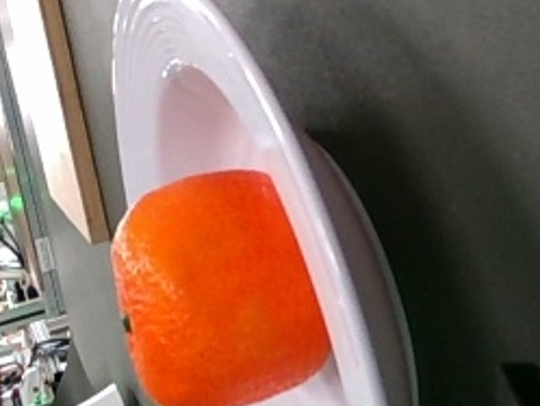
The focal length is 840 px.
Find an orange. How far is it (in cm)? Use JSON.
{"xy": [217, 296], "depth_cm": 22.2}
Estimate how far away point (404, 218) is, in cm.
20.6
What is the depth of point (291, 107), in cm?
26.0
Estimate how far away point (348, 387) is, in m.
0.16
